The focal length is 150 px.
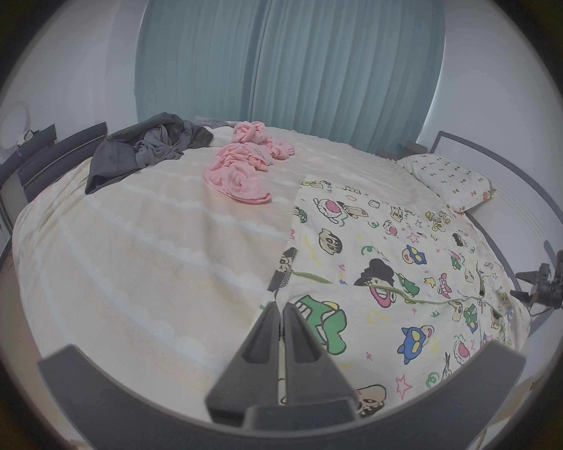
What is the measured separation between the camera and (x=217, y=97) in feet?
3.666

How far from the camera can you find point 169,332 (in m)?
0.089

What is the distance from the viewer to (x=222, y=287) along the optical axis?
131 millimetres

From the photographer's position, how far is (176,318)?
101 millimetres

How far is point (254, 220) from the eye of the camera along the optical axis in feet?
0.691

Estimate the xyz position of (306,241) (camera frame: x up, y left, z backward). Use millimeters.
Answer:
(-20, -32, -183)

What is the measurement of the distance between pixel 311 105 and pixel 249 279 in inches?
58.86

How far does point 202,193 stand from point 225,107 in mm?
1475

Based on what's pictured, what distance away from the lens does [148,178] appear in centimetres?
25.6

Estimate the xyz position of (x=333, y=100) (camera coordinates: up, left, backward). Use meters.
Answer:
(1.087, -0.461, -1.047)

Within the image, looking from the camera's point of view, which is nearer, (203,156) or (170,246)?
(170,246)

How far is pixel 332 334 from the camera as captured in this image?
0.315 feet

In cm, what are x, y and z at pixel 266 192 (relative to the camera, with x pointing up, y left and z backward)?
(5.7, 2.5, -26.0)

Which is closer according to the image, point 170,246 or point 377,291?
point 377,291

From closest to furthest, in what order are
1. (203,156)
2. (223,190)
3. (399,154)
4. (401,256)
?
(401,256) < (223,190) < (203,156) < (399,154)

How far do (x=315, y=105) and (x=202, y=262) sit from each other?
59.14 inches

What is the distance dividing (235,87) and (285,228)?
156.8 cm

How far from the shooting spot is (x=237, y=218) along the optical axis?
8.25 inches

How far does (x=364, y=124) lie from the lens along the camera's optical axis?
1.137m

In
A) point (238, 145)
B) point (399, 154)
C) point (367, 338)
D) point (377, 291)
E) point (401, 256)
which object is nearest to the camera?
point (367, 338)

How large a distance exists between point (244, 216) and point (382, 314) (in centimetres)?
20.3

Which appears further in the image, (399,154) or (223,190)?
(399,154)

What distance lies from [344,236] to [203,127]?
52.7 cm
